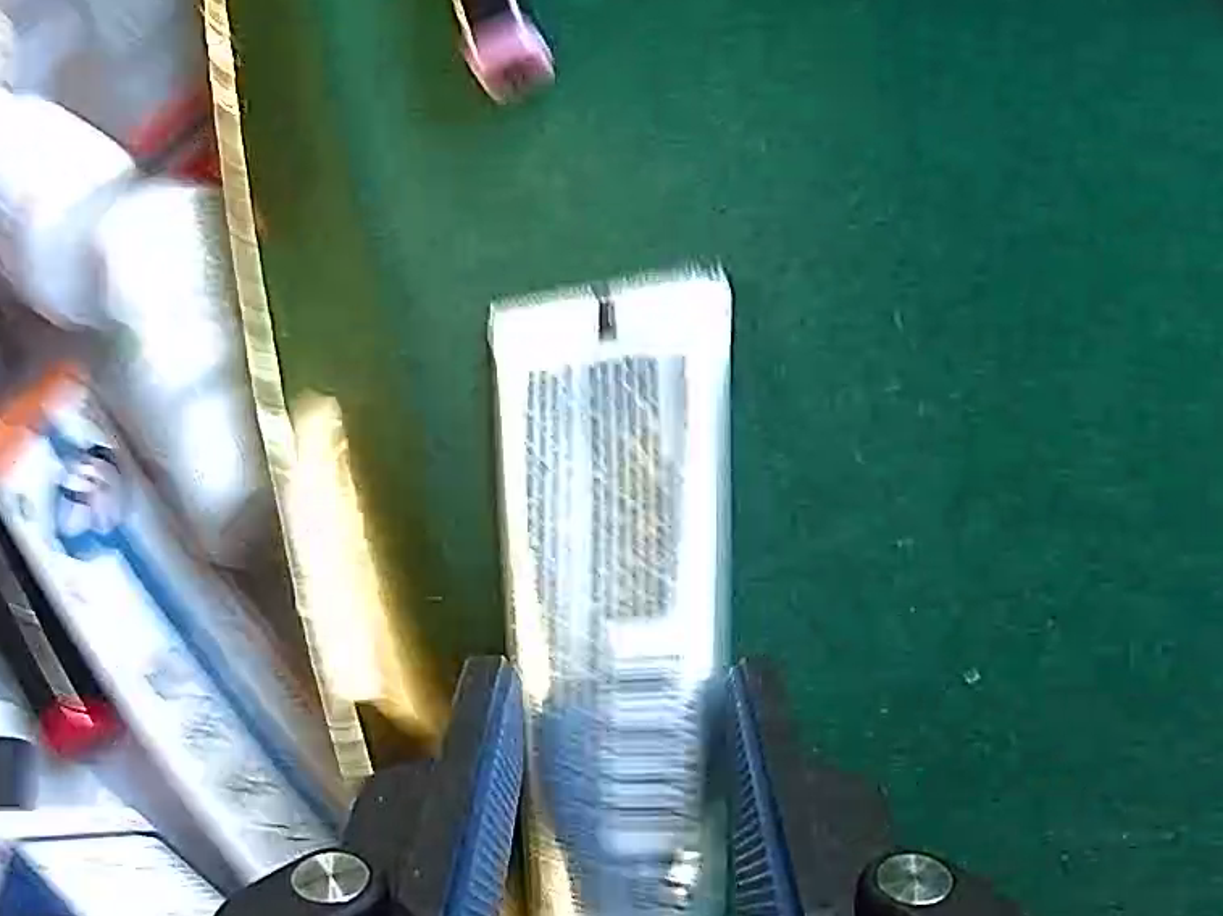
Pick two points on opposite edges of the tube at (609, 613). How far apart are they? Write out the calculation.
True size ~ 2.7 cm
Opposite edges: (506, 620), (728, 607)
Size in pixels = sqrt((728 - 506)**2 + (620 - 607)**2) = 222 px
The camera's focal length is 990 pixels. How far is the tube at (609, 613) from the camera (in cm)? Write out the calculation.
Depth = focal length * true size / size in pixels = 990 * 2.7 / 222 = 12.0 cm
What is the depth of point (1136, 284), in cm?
12.2
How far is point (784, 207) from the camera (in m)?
0.139
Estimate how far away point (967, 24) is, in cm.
13.6
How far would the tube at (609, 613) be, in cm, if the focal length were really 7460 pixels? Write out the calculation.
Depth = focal length * true size / size in pixels = 7460 * 2.7 / 222 = 90.7 cm
